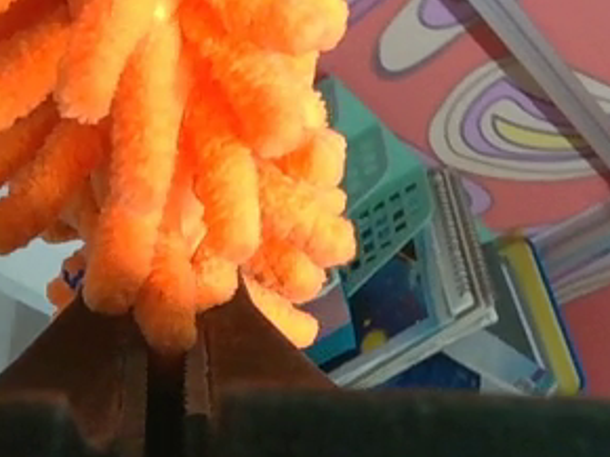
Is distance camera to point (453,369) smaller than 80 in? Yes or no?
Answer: Yes
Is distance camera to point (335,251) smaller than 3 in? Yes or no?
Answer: No
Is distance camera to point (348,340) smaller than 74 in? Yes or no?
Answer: Yes
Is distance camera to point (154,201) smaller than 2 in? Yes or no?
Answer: No
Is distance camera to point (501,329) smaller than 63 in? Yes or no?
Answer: Yes
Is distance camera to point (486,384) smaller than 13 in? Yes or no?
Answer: No
